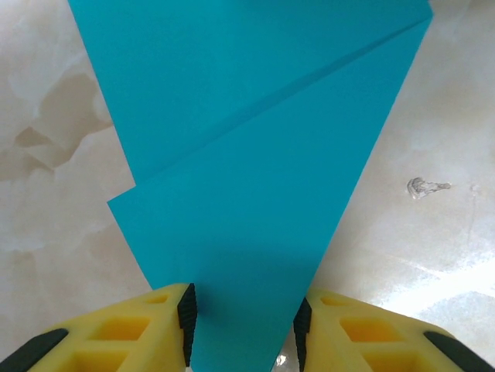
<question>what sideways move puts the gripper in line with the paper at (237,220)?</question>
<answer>left: 2 mm</answer>
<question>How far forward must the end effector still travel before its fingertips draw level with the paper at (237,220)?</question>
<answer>12 mm</answer>
